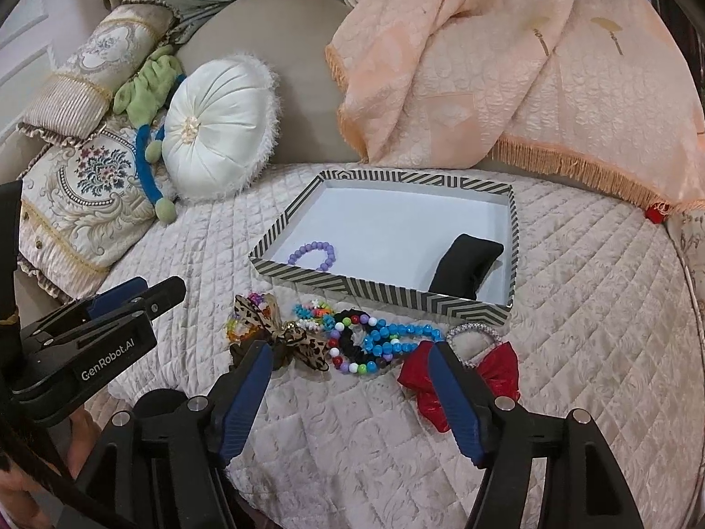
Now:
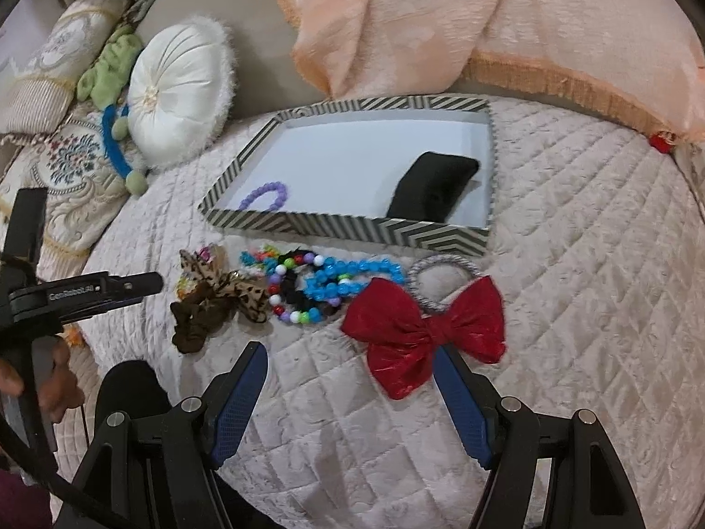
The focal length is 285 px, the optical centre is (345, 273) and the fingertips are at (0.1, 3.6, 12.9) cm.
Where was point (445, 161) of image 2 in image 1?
[477, 244]
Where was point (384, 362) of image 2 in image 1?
[429, 405]
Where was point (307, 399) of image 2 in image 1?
[363, 434]
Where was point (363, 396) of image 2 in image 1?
[411, 432]
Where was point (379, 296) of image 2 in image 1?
[429, 355]
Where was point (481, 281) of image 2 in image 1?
[503, 346]
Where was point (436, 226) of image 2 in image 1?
[471, 302]
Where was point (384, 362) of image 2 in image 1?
[429, 406]
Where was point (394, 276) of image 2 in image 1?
[435, 339]
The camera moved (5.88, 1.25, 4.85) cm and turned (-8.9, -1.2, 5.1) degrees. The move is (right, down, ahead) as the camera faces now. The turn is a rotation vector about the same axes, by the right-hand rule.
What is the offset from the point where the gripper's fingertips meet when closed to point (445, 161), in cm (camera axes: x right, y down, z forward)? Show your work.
In image 1: (477, 244)
Lens distortion: too large to triangulate
Estimated depth: about 23.7 cm
Right of the camera: about 9.2 cm
Down from the camera: about -10.4 cm
Offset = (right, down, depth) - fingertips = (9.2, -10.4, 23.7) - (0.1, 3.6, 12.9) = (9.1, -14.0, 10.8) cm
Would closing now pinch that exact spot? no
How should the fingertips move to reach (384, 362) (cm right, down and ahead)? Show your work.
In image 1: (429, 405)
Lens distortion: too large to triangulate
Estimated depth: about 17.1 cm
Right of the camera: about 2.4 cm
Down from the camera: about 5.6 cm
Offset = (right, down, depth) - fingertips = (2.4, 5.6, 17.1) - (0.1, 3.6, 12.9) = (2.3, 2.0, 4.2) cm
Would closing now pinch that exact spot? no
